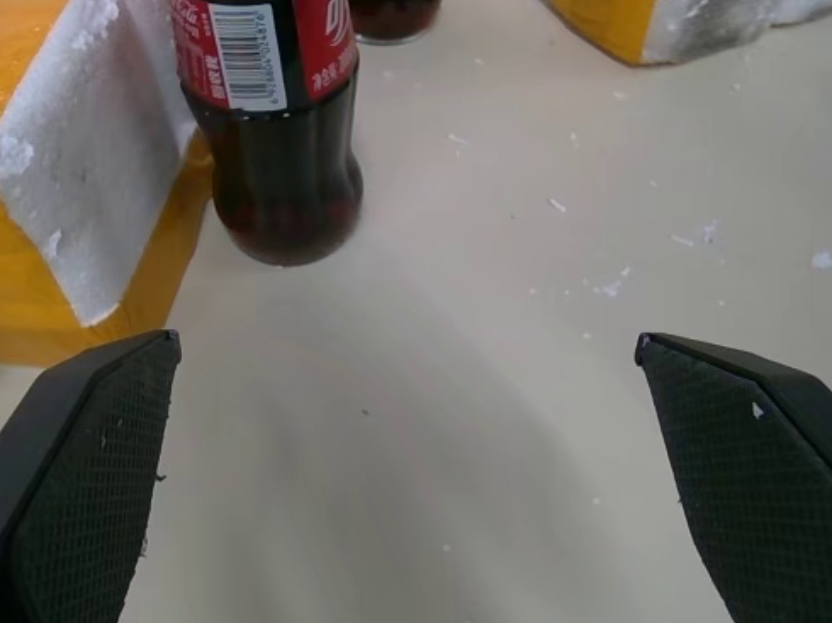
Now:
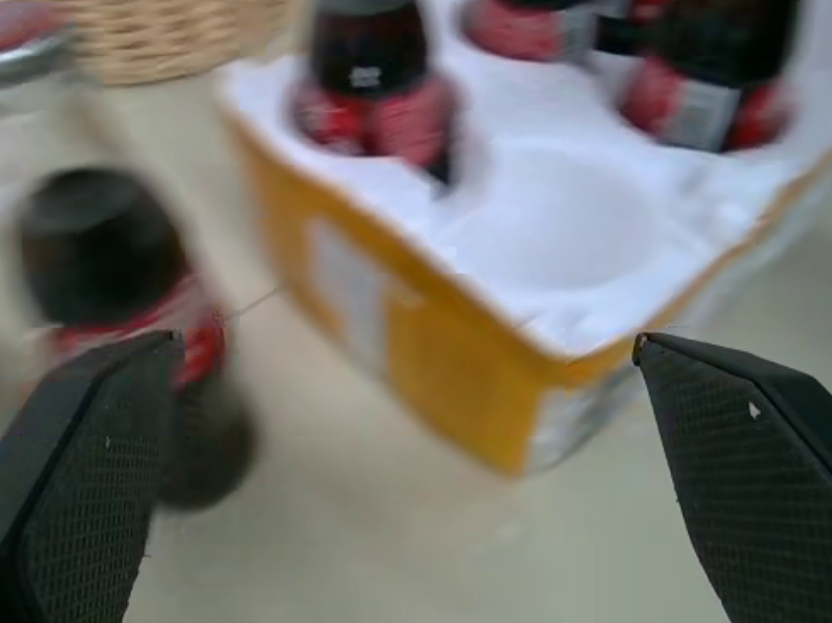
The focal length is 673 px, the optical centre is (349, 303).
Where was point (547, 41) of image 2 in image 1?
out of view
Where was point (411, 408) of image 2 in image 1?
[560, 14]
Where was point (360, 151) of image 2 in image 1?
out of view
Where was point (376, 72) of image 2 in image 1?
out of view
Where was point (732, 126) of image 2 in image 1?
out of view
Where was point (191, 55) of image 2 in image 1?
out of view
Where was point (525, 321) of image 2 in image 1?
out of view
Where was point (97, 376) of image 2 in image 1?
on the gripper
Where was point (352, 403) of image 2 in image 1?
[512, 9]
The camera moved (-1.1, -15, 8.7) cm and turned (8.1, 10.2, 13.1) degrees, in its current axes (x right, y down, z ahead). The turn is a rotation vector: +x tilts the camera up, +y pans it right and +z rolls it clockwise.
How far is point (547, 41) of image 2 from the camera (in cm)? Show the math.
Same point in image 1: out of view, so can't triangulate
Depth ~ 26.0 cm
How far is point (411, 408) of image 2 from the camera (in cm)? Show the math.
Same point in image 1: (560, 14)
Lens distortion: small
With the camera's turn undone = (560, 14) rotated by (-8.1, -10.2, -13.1) degrees = (374, 104)
Shift in y = 104 - 408 = -304 px
Pixels from centre = 104 - 303 = -199 px
Depth = (focal length * move down - pixels from centre * move ahead) / shift = (673 * (-15) - (-199) * 8.7) / (-304) = (-10095 - (-1731.3)) / (-304) = -8363.7 / (-304) = 27.5 cm
